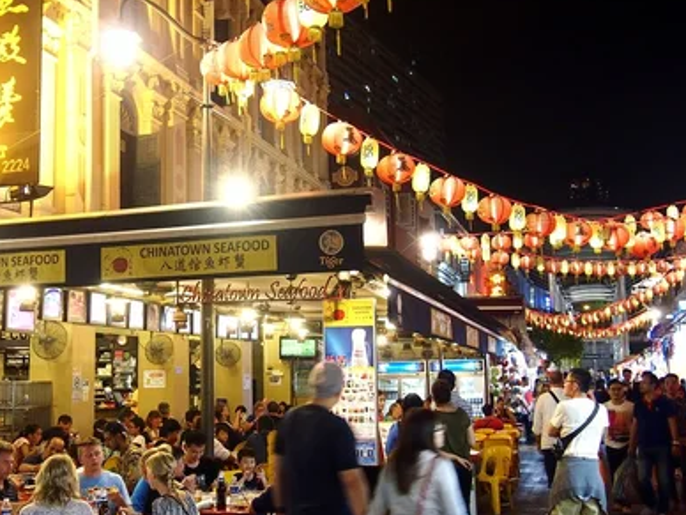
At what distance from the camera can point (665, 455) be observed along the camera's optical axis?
47.9 feet

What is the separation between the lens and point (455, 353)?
87.4ft

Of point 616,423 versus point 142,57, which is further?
point 142,57

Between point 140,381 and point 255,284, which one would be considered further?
point 140,381

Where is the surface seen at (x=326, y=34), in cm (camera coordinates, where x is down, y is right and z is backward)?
(-1156, -89, -4773)

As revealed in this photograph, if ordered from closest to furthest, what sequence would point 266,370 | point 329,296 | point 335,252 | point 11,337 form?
point 335,252, point 329,296, point 11,337, point 266,370

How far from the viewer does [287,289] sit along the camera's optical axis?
40.6 ft

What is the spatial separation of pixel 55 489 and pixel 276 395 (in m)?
21.8

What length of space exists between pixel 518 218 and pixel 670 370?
16.4 m

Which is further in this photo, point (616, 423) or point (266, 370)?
point (266, 370)

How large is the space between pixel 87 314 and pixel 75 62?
5691mm

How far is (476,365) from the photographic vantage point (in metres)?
27.0

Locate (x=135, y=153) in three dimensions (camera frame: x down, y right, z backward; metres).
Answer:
(-2.34, -4.66, -20.33)

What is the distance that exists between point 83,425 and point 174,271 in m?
9.64

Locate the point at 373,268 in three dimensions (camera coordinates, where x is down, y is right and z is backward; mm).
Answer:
(119, 342, -10371)

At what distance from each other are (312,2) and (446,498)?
6.28 meters

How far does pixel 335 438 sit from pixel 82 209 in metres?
12.3

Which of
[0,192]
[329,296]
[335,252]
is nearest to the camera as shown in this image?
[335,252]

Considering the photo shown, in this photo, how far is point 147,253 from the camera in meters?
9.57

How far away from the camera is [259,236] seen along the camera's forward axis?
30.2 ft

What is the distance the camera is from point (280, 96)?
1458cm

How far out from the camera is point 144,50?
2039 cm

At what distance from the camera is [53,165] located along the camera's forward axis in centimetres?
1686
